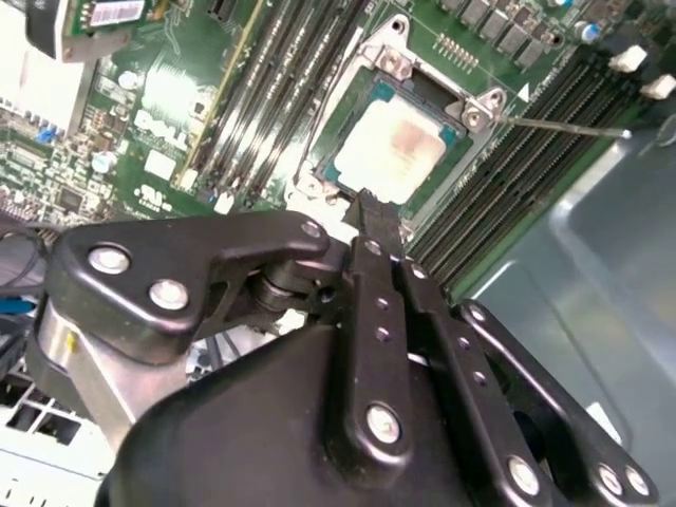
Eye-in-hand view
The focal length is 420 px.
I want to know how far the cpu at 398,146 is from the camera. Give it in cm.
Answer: Around 19.8 cm.
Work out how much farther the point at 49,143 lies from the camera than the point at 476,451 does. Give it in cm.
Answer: That's about 14.1 cm.
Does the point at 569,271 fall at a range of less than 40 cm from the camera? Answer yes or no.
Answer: yes
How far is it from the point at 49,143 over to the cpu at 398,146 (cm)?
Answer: 17.5 cm
